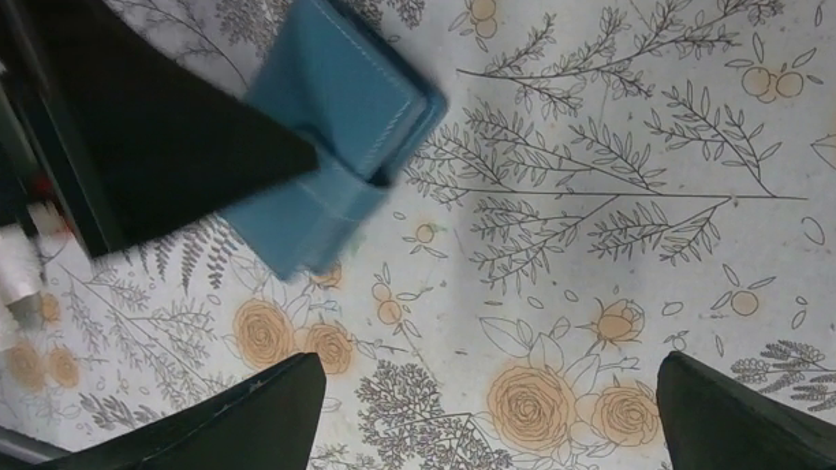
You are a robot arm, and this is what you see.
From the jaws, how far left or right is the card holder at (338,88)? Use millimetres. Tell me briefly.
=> For the card holder at (338,88): 60 mm to the left.
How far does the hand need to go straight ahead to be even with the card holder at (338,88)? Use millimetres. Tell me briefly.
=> Roughly 129 mm ahead of the tips.
